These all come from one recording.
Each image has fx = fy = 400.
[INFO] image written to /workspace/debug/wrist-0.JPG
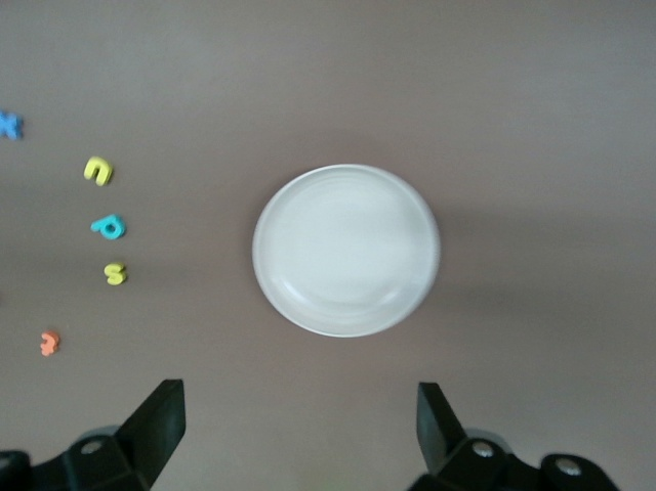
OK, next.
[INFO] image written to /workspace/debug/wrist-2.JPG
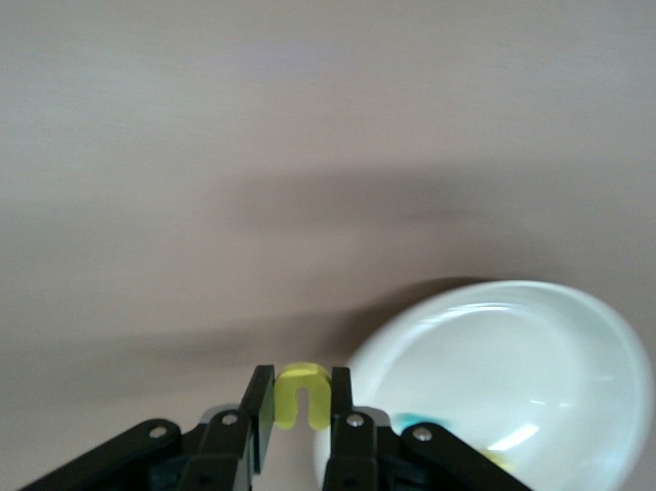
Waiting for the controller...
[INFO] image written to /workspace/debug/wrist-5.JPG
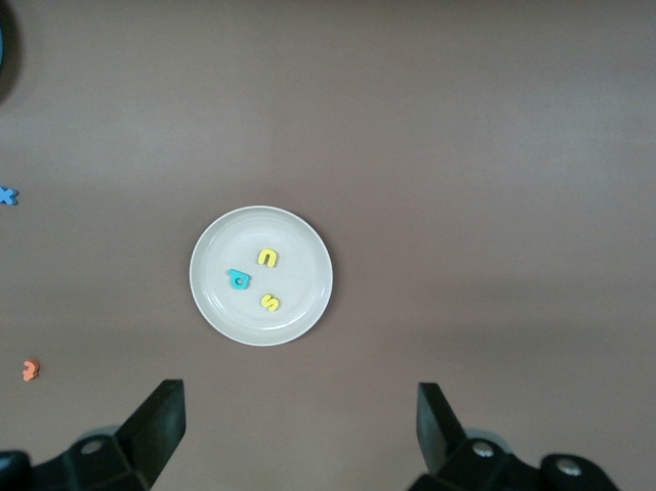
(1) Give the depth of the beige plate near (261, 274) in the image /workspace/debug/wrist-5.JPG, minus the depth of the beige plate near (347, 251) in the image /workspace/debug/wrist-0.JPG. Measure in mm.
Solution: 117mm
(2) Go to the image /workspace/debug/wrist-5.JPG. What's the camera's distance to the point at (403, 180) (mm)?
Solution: around 554mm
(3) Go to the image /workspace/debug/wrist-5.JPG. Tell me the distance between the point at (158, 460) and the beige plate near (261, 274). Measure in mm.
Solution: around 446mm
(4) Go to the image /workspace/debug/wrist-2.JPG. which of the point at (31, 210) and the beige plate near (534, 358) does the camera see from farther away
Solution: the beige plate near (534, 358)
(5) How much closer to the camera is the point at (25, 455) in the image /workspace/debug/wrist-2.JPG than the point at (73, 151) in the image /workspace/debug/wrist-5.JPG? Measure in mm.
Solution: 324mm
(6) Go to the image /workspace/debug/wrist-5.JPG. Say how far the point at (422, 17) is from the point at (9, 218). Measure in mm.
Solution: around 648mm
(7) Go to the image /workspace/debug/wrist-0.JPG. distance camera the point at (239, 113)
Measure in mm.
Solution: around 415mm
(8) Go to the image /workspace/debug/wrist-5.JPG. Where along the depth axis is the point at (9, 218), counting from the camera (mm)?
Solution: around 569mm
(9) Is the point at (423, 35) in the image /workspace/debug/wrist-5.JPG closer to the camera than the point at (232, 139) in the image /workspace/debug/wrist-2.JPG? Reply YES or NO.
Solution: NO
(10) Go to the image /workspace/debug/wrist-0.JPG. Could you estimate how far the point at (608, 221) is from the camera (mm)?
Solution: around 445mm
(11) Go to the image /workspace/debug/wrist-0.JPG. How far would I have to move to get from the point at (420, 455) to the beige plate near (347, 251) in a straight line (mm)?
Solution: around 315mm
